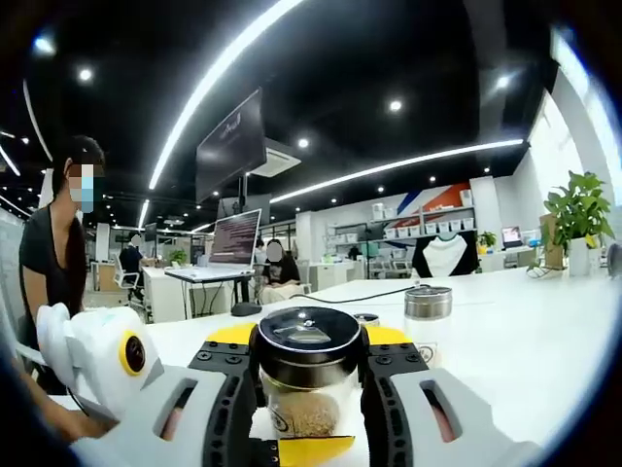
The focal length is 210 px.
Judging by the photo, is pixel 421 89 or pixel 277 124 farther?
pixel 277 124

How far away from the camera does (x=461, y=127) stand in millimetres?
2529

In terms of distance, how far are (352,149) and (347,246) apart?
114.64 inches

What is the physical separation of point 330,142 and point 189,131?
240.4 cm

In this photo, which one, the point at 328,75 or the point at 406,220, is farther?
the point at 406,220

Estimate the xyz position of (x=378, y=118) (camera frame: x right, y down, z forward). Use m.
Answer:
(1.065, -1.766, 2.660)

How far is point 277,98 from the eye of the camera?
2.221m

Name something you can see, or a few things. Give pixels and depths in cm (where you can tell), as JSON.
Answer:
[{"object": "dark round cap", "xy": [309, 339], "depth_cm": 8.9}, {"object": "laptop", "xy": [233, 243], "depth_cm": 82.6}, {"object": "potted plant", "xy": [578, 216]}, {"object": "masked person", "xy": [58, 243]}]

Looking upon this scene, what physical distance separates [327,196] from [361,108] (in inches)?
134.77

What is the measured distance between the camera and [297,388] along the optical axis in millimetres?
77

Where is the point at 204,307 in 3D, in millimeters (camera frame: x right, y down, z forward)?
(-1081, 770, 1837)

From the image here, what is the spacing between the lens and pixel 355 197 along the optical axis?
19.481 feet

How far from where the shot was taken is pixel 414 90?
196.7 centimetres

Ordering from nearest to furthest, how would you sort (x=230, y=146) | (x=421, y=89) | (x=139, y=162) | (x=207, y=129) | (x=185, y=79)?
(x=230, y=146) → (x=185, y=79) → (x=421, y=89) → (x=207, y=129) → (x=139, y=162)

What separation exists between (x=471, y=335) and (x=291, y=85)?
2.686m

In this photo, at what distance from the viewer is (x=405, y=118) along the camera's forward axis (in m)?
2.587

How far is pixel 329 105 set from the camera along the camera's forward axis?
2.418 meters

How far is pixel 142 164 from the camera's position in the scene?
2990 millimetres
